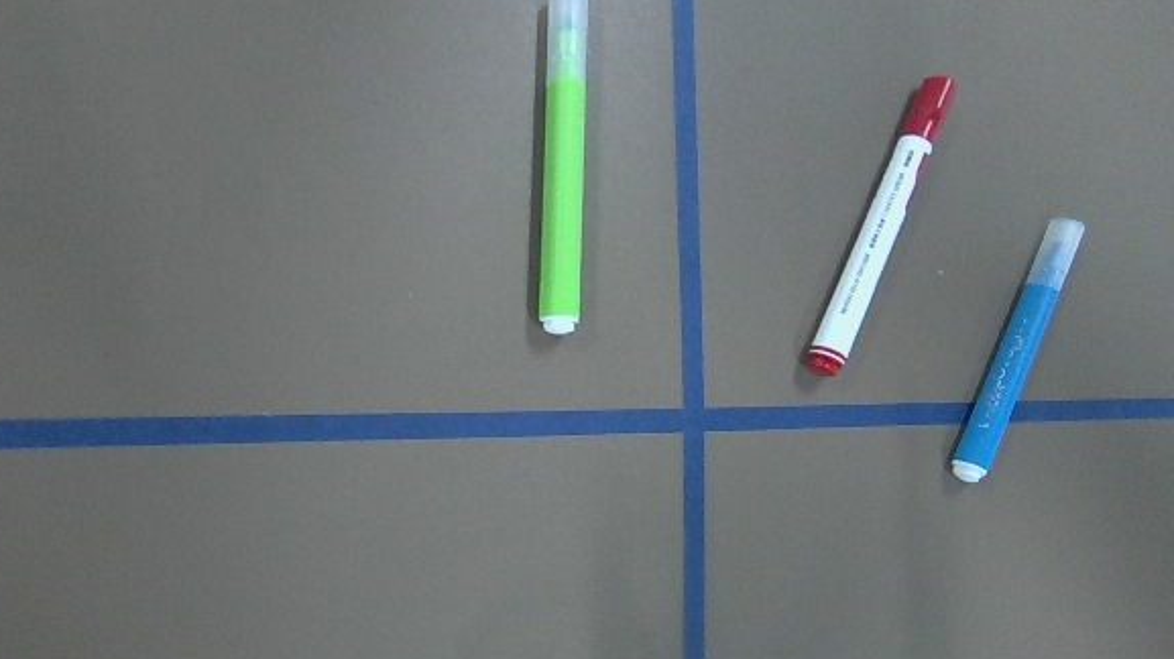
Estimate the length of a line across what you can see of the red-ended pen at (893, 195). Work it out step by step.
True size ≈ 14.4 cm
Edge pixels: (820, 370), (944, 76)
Size in pixels = √((944 - 820)² + (370 - 76)²) = 319 px
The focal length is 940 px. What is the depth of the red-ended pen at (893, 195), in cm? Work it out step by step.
Distance from the camera = focal length × true size / size in pixels = 940 × 14.4 / 319 = 42.4 cm
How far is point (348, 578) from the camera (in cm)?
35.3
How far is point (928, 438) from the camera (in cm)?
43.1
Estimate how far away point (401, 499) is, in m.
0.36
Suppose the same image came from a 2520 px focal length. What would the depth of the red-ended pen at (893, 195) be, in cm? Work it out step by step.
Distance from the camera = focal length × true size / size in pixels = 2520 × 14.4 / 319 = 113.8 cm
